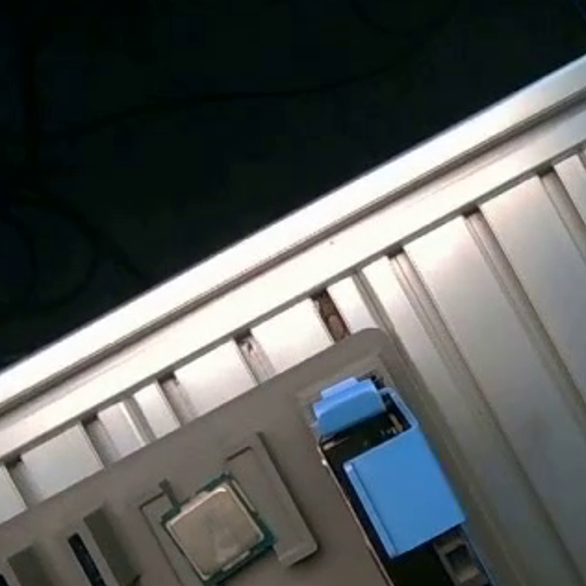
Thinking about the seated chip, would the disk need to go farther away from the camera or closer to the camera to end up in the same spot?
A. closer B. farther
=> B
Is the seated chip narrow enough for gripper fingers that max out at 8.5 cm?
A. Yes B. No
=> A
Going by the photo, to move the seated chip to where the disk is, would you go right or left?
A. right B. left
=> A
